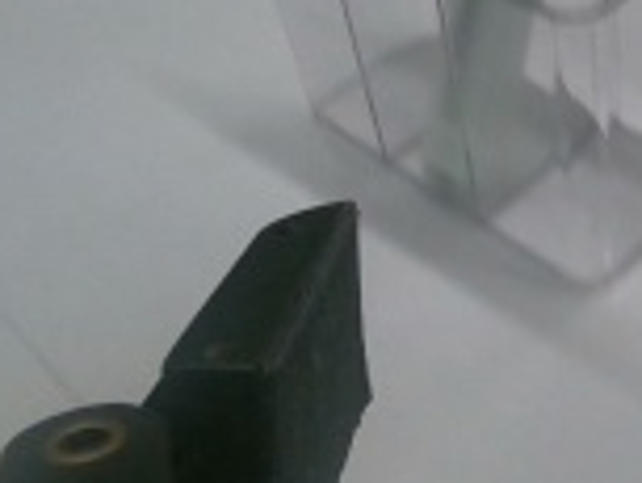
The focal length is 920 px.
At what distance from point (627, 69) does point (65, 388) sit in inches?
6.52

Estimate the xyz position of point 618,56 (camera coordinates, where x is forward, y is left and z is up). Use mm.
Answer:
(183, -62, 39)

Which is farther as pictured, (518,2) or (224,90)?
(224,90)

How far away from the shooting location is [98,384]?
10.03 inches

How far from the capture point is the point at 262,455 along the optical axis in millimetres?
73

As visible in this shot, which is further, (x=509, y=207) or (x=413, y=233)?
(x=413, y=233)

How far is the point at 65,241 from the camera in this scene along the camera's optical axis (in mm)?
298

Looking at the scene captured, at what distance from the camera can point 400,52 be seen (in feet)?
0.77

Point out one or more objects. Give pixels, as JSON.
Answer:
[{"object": "clear plastic box", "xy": [505, 10]}]

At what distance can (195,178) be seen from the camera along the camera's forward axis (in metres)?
0.30

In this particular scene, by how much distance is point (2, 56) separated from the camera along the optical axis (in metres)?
0.38

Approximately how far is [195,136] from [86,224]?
46 mm

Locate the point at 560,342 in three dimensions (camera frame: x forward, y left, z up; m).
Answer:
(0.225, -0.060, -0.026)

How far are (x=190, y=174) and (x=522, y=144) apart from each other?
12.7 cm

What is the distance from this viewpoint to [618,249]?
0.23 meters

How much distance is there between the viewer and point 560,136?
199 millimetres

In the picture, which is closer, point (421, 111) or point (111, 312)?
point (421, 111)

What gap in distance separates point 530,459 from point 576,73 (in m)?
0.09
